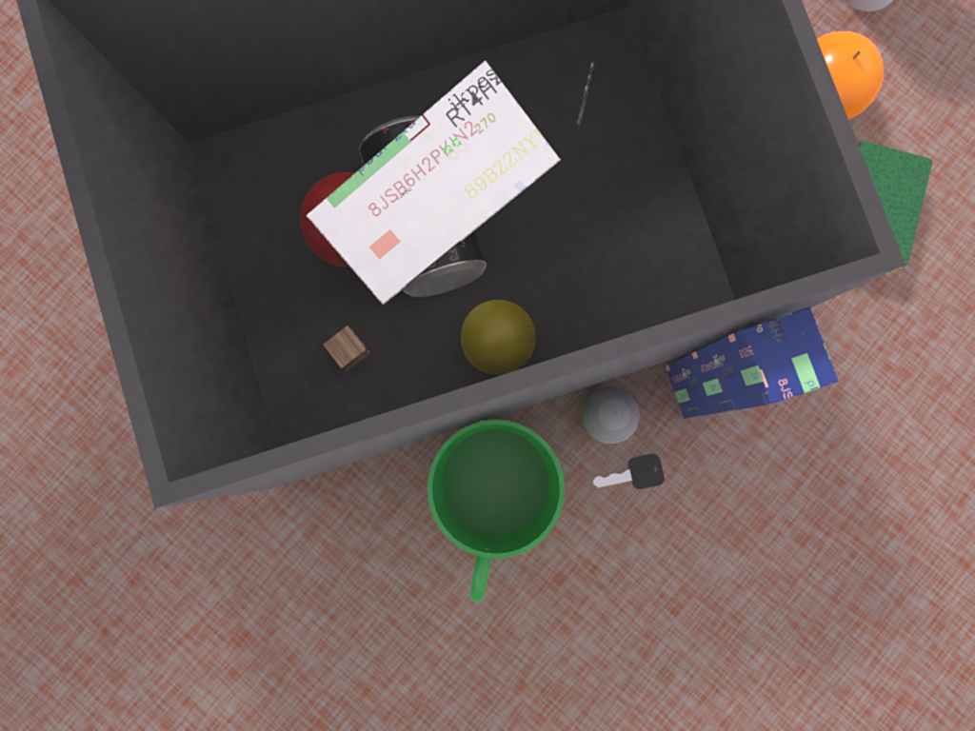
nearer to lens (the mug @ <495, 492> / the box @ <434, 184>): the box
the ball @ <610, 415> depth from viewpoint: 0.57 meters
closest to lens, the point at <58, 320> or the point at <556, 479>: the point at <556, 479>
